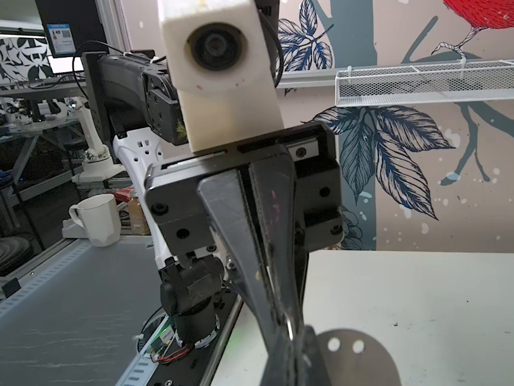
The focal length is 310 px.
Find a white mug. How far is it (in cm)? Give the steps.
Location: (93, 213)
Edge pixels: (89, 198), (105, 246)
Span in the image = sqrt((105 - 89)^2 + (246 - 198)^2) = 51 px
True span ≈ 12.2 cm
Depth = focal length * true span / span in the image = 310 * 12.2 / 51 = 74.2 cm
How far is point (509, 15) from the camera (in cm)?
57.7
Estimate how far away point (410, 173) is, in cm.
70.1
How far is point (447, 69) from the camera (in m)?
0.58
